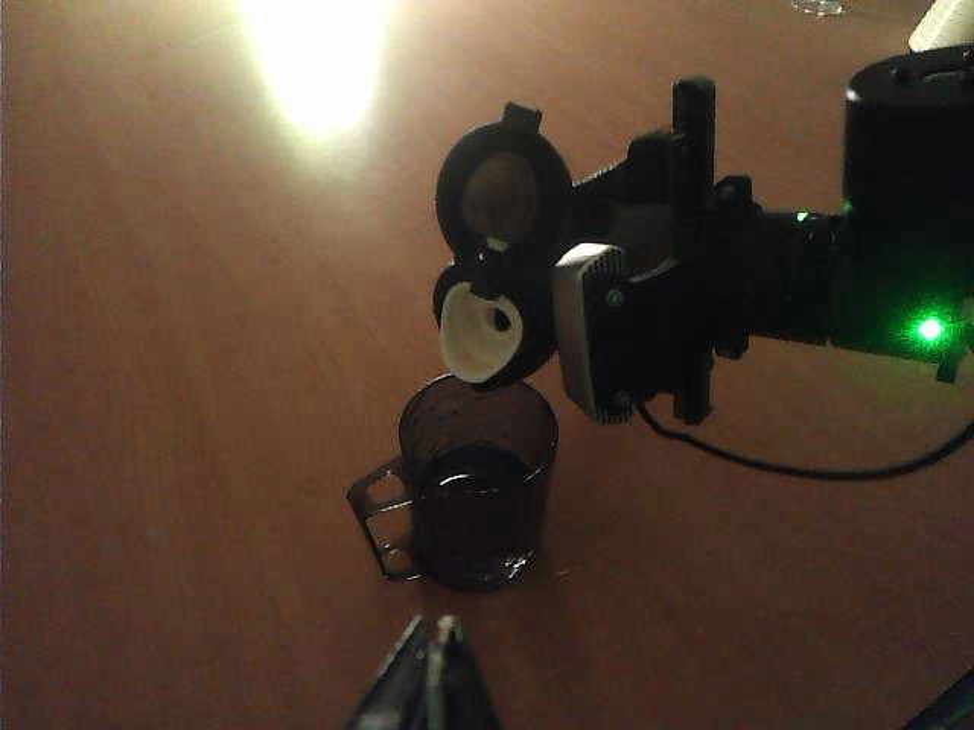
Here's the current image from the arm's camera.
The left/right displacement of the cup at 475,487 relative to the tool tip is 0.4 cm right.
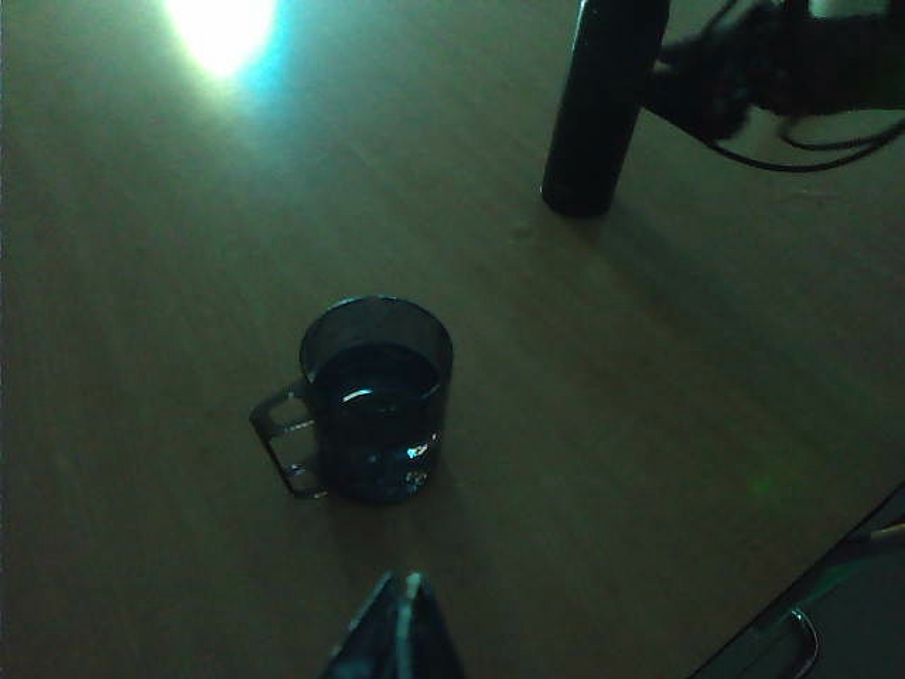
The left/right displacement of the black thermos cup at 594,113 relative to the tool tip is 10.3 cm right.
